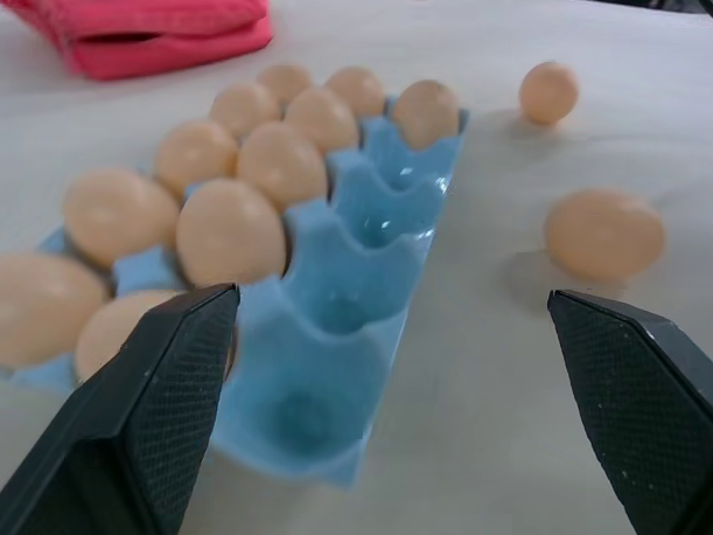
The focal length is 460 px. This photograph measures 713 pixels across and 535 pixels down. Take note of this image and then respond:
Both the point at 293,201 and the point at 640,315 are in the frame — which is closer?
the point at 640,315

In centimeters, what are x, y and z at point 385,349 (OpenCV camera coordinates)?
(0.8, 2.4, 13.3)

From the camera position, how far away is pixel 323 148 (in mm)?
216

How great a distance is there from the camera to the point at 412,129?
0.260 metres

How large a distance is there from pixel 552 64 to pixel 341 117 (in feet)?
0.593

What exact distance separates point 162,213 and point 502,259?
0.147 m

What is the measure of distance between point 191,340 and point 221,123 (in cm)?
17.4

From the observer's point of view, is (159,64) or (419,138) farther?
(159,64)

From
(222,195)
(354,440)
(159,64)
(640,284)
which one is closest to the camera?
(354,440)

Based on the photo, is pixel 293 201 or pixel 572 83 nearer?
pixel 293 201

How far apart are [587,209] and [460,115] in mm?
111

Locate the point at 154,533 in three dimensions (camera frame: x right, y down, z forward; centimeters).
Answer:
(-2.9, 3.8, 6.4)

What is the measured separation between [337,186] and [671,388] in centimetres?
15.3

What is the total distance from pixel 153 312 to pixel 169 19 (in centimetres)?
39.4

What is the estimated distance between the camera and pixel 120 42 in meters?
0.377

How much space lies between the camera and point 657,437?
0.066 metres

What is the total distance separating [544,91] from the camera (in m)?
0.316

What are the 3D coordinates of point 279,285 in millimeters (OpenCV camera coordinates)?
(-25, 6, 148)

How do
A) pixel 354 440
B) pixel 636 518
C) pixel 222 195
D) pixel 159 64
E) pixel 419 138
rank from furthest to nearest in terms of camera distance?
pixel 159 64 → pixel 419 138 → pixel 222 195 → pixel 354 440 → pixel 636 518

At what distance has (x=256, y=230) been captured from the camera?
15.9 centimetres

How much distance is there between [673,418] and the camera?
63mm

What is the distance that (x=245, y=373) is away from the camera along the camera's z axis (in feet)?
0.448

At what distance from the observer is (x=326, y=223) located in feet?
0.565
